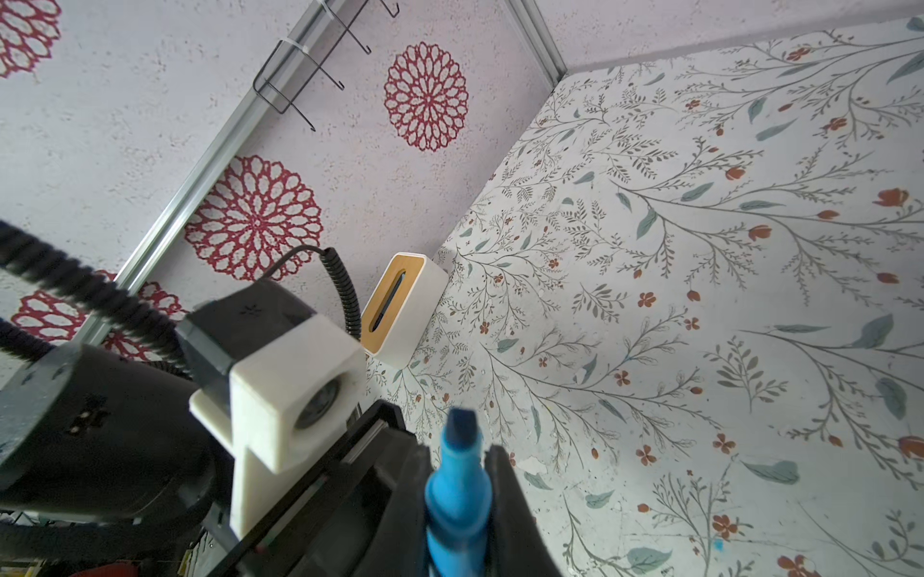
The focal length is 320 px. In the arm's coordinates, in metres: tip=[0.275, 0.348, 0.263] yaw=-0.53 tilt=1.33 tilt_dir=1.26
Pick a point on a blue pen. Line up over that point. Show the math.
Blue pen: pixel (458, 505)
Spot straight below the gripper: (455, 464)
Error right in the picture ≈ 0.019 m
Error up in the picture ≈ -0.016 m
Picture right, in the arm's axes = (cos(yaw), sin(yaw)) = (cos(-0.53), sin(-0.53)) = (0.863, -0.506)
Picture up, in the arm's axes = (-sin(yaw), cos(yaw)) = (0.506, 0.863)
Move = error right × picture right + error up × picture up = 0.019 × (0.863, -0.506) + (-0.016) × (0.506, 0.863) = (0.008, -0.023) m
Target = tip + move = (0.275, 0.348) + (0.008, -0.023) = (0.283, 0.325) m
Distance to move = √(0.008² + (-0.023)²) = 0.024 m
Lined up before moving (within 0.02 m)? 0.024 ≥ 0.02, so no
